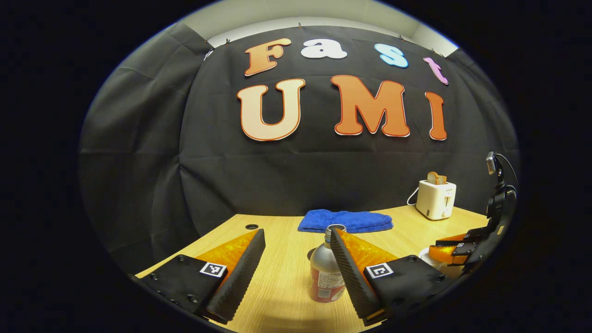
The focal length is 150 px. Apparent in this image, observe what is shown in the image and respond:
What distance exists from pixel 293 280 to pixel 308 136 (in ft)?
1.559

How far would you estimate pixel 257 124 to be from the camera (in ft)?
1.675

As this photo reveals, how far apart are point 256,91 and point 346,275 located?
24.94 inches

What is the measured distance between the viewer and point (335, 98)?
46.5 centimetres

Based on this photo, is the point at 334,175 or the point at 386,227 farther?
the point at 334,175

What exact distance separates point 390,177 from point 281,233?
0.469 meters

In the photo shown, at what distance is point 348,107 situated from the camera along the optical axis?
46.3 centimetres

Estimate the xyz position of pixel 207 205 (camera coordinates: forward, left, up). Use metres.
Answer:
(0.567, 0.400, -0.186)

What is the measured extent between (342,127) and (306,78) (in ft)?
0.846

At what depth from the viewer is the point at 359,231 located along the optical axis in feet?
1.257

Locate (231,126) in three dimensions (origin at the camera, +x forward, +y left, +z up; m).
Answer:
(0.528, 0.256, 0.194)

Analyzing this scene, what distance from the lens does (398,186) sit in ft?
1.677

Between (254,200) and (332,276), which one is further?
(254,200)

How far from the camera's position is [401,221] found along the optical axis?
1.310 feet

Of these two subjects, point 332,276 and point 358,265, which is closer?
point 358,265

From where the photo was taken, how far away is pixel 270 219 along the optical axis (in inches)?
20.98

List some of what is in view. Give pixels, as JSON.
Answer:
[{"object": "table", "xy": [282, 281]}, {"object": "water bottle", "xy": [326, 273]}]

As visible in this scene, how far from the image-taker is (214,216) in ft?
1.890
